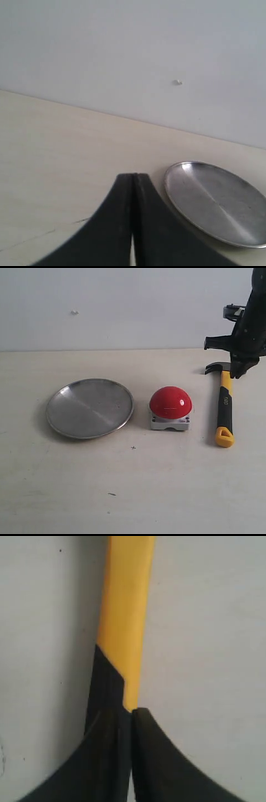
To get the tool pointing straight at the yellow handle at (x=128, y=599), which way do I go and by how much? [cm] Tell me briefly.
Shift it 0.3 cm to the right and 3.9 cm up.
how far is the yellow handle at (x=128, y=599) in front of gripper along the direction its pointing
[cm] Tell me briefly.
Estimated 6.0 cm.
